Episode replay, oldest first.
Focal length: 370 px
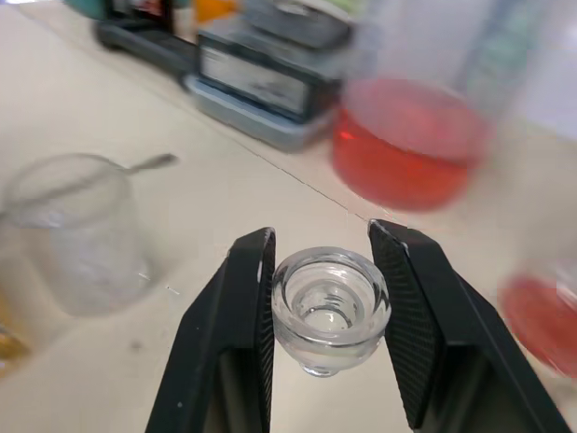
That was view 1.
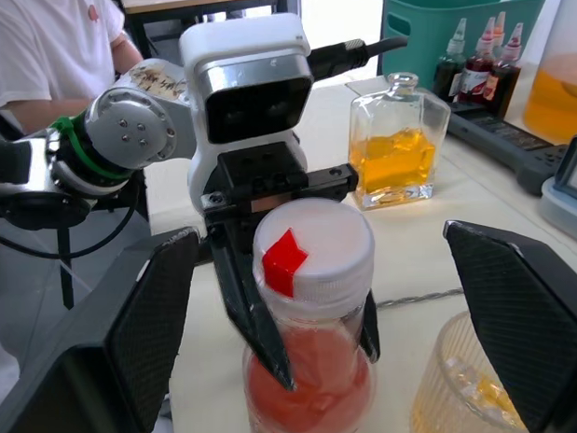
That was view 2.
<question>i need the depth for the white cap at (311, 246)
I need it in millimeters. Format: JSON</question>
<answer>{"estimate_mm": 104}</answer>
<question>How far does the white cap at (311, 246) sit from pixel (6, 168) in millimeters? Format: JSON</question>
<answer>{"estimate_mm": 280}</answer>
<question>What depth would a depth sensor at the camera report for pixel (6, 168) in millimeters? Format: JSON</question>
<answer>{"estimate_mm": 272}</answer>
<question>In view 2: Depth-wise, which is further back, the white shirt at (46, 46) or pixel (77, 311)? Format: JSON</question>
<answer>{"estimate": "white shirt at (46, 46)"}</answer>
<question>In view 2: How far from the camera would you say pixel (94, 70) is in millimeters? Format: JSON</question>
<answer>{"estimate_mm": 983}</answer>
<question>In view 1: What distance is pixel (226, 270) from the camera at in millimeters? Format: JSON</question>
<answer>{"estimate_mm": 72}</answer>
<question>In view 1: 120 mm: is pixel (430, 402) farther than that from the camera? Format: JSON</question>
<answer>{"estimate": false}</answer>
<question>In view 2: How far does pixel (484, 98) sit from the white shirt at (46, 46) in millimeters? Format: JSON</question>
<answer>{"estimate_mm": 945}</answer>
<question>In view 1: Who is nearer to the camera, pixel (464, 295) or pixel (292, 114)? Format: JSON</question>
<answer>{"estimate": "pixel (464, 295)"}</answer>
